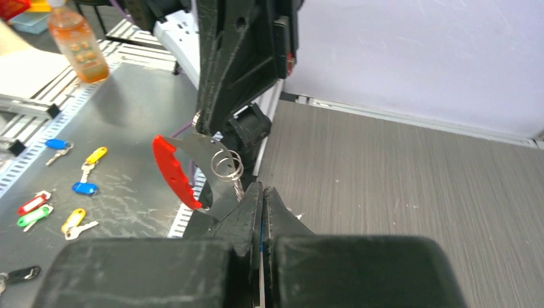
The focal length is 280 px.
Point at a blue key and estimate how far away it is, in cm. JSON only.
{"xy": [85, 188], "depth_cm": 53.3}
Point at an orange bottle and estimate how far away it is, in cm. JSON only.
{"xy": [70, 30], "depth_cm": 61.0}
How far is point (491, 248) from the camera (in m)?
0.524
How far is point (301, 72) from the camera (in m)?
0.765
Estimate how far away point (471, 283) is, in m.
0.483
